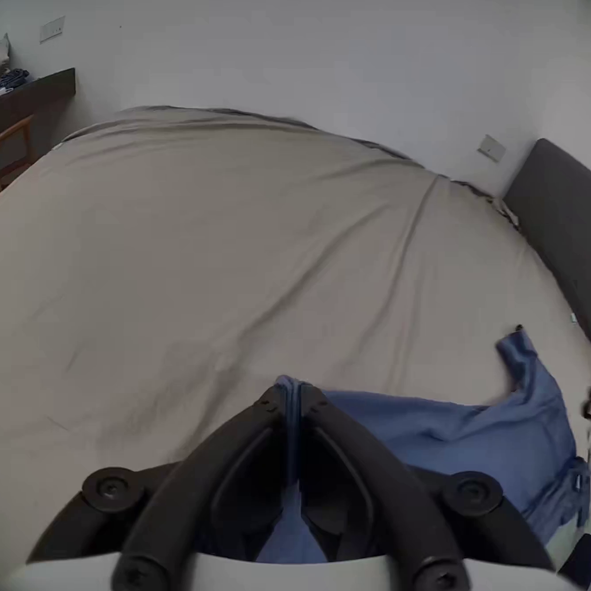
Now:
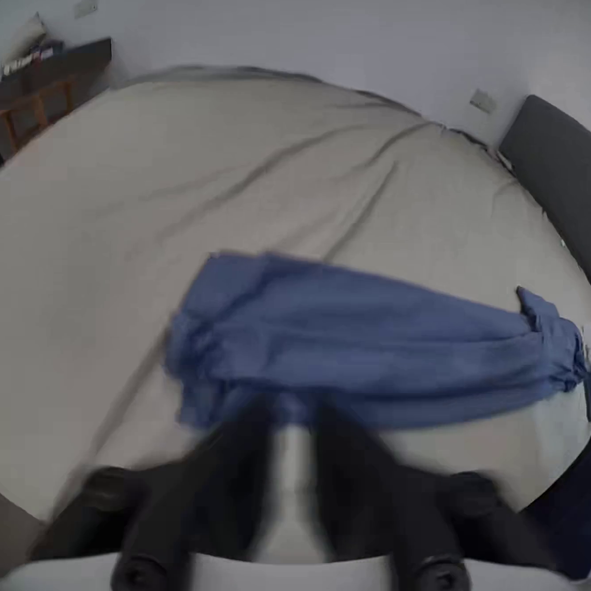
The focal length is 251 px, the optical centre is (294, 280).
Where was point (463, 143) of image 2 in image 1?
[473, 205]
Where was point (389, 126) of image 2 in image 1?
[401, 208]
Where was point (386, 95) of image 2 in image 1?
[387, 145]
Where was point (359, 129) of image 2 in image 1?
[369, 229]
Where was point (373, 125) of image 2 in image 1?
[384, 211]
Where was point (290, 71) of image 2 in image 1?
[277, 115]
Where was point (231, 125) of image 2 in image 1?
[192, 247]
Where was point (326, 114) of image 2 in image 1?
[326, 202]
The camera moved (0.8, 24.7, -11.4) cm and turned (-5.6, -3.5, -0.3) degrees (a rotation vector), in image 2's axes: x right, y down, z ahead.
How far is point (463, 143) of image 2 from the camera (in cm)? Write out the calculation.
In image 1: (473, 205)
Lens distortion: too large to triangulate
Estimated depth ≈ 86.3 cm
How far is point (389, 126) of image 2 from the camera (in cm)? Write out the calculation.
In image 1: (401, 208)
Lens distortion: too large to triangulate
Estimated depth ≈ 65.3 cm
